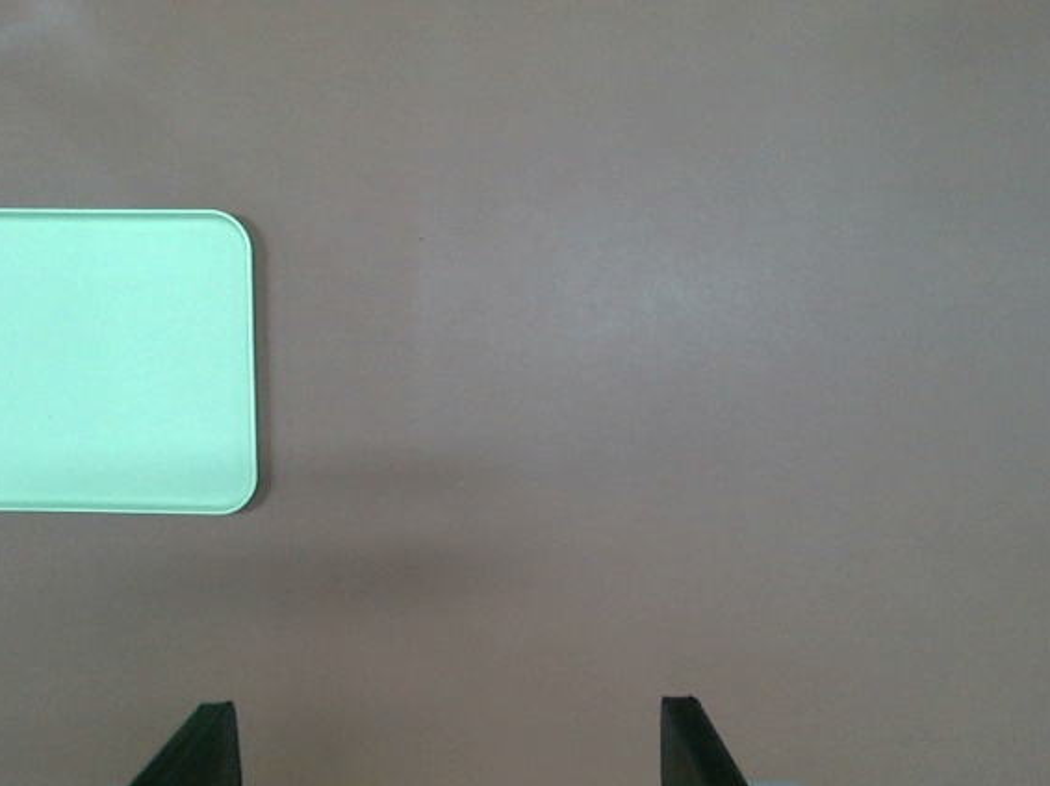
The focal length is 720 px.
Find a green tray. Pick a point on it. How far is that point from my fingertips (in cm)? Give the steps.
Where the fingertips would meet: at (450, 709), depth ≈ 16.4 cm
Green tray: at (78, 342), depth ≈ 63.1 cm
Ahead = object depth − fingertip depth = 63.1 − 16.4 = 46.7 cm
Right of the fingertips ≈ -36.0 cm
Down from the fingertips ≈ -15.4 cm
Straight-line distance = √(ahead² + right² + down²) = √(46.7² + (-36.0)² + (-15.4)²) = 60.9 cm
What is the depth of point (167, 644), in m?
0.667
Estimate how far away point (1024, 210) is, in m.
0.599
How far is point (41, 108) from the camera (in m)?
0.613
